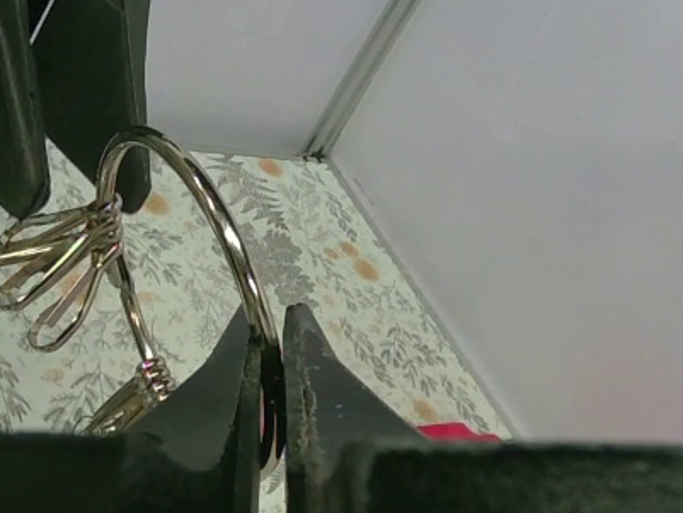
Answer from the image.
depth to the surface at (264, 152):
109.5 cm
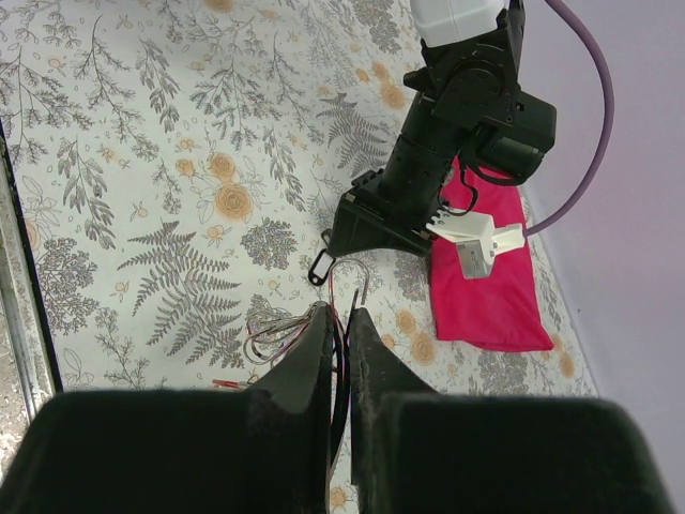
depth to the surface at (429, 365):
52.4 cm
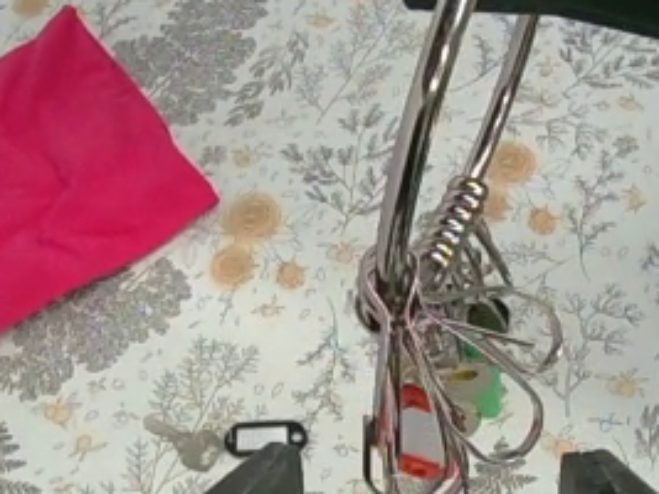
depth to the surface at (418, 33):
75.9 cm
